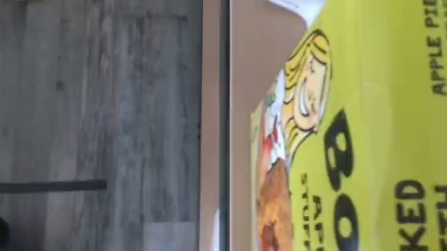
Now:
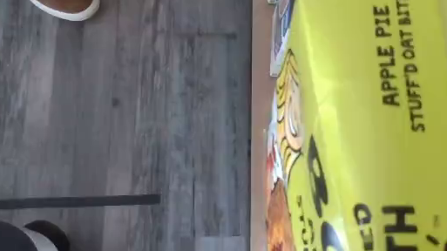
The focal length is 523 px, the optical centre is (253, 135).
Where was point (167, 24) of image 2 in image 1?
[115, 5]
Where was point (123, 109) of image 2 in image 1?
[68, 92]
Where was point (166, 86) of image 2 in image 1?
[114, 69]
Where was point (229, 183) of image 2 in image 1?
[179, 168]
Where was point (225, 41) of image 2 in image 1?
[175, 23]
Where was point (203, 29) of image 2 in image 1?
[153, 11]
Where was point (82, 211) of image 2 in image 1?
[24, 197]
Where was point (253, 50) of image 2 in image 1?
[204, 32]
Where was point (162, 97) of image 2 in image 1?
[109, 80]
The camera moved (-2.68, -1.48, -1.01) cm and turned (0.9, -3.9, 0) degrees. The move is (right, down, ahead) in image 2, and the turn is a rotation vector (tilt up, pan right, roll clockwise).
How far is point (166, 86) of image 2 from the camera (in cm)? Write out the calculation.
Same point in image 1: (114, 69)
Lens distortion: small
Corrected for the turn = (114, 69) rotated by (-0.9, 3.9, 0) degrees = (152, 78)
Parallax in x = 152 - 166 = -14 px
Pixels from centre = 152 - 253 = -101 px
Depth = (focal length * move right - pixels from centre * move ahead) / parallax = (523 * (-2.68) - (-101) * (-1.01)) / (-14) = (-1401.64 - 102.01) / (-14) = -1503.65 / (-14) = 107.4 cm
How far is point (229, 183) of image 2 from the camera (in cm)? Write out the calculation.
Same point in image 1: (179, 168)
Lens distortion: small
Corrected for the turn = (179, 168) rotated by (-0.9, 3.9, 0) degrees = (215, 176)
Parallax in x = 215 - 229 = -14 px
Pixels from centre = 215 - 253 = -38 px
Depth = (focal length * move right - pixels from centre * move ahead) / parallax = (523 * (-2.68) - (-38) * (-1.01)) / (-14) = (-1401.64 - 38.38) / (-14) = -1440.02 / (-14) = 102.9 cm
